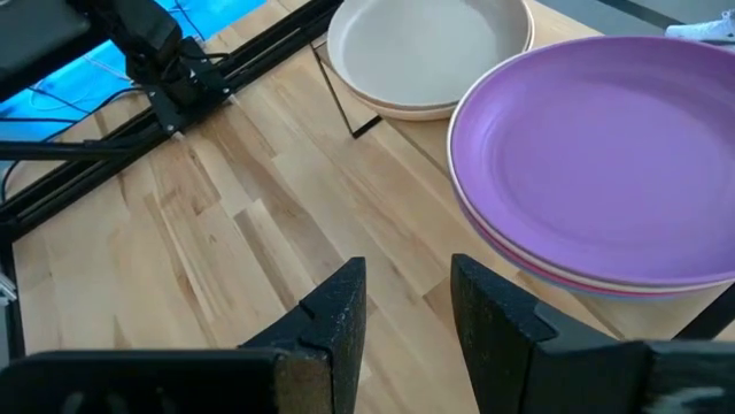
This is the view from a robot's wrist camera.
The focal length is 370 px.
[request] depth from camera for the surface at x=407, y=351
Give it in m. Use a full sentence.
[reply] The range from the camera to the surface at x=407, y=351 is 0.387 m.
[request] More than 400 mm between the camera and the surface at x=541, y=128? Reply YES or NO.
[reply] NO
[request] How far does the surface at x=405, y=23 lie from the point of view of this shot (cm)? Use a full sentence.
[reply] The camera sees the surface at x=405, y=23 at a depth of 40.3 cm.
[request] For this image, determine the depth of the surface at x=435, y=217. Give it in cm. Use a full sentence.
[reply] Along the camera's viewing axis, the surface at x=435, y=217 is 45.1 cm out.
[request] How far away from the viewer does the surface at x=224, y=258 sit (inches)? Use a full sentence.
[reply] The camera is separated from the surface at x=224, y=258 by 19.2 in.
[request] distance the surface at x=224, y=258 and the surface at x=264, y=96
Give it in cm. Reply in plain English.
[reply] Straight-line distance, the surface at x=224, y=258 to the surface at x=264, y=96: 28.5 cm.
